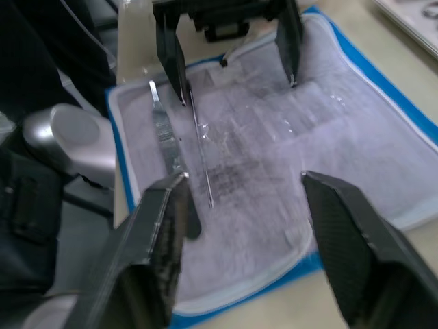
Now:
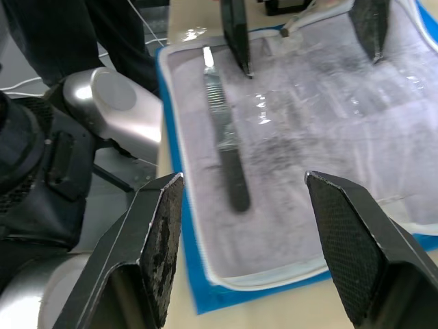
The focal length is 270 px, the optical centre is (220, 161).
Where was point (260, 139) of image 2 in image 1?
[205, 168]
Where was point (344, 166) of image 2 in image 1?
[283, 184]
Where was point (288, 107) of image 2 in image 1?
[229, 135]
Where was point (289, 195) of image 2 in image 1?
[234, 217]
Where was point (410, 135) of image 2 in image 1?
[336, 150]
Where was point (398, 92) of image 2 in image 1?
[323, 111]
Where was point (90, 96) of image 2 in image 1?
[51, 136]
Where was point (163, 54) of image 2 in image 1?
[113, 95]
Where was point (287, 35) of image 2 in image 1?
[226, 65]
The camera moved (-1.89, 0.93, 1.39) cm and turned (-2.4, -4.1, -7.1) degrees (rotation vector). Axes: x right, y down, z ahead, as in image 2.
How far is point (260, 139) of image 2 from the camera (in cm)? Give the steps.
Match in image 1: (205, 168)
Lens distortion: small
Corrected for the turn = (205, 168) rotated by (2.4, 4.1, 7.1) degrees = (224, 156)
Disparity in x = 224 - 260 = -36 px
Pixels from centre = 224 - 220 = 4 px
Depth = (focal length * move right - pixels from centre * move ahead) / disparity = (270 * (-1.89) - 4 * 1.39) / (-36) = (-510.3 - 5.56) / (-36) = -515.86 / (-36) = 14.3 cm
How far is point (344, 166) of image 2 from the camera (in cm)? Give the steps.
Match in image 1: (283, 184)
Lens distortion: small
Corrected for the turn = (283, 184) rotated by (2.4, 4.1, 7.1) degrees = (301, 182)
Disparity in x = 301 - 344 = -43 px
Pixels from centre = 301 - 220 = 81 px
Depth = (focal length * move right - pixels from centre * move ahead) / disparity = (270 * (-1.89) - 81 * 1.39) / (-43) = (-510.3 - 112.59) / (-43) = -622.89 / (-43) = 14.5 cm
